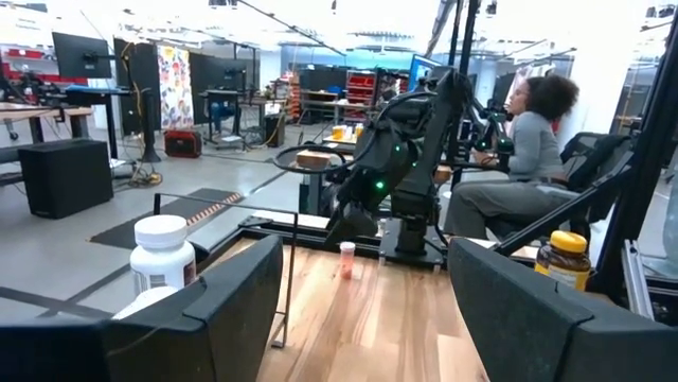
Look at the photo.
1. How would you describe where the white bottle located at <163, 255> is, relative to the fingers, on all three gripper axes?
0.196 m left / 0.127 m down / 0.216 m forward
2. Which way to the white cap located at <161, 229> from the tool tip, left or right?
left
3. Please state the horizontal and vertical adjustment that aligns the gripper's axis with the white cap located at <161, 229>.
0.200 m left / 0.103 m down
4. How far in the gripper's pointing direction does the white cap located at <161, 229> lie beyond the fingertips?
roughly 0.227 m
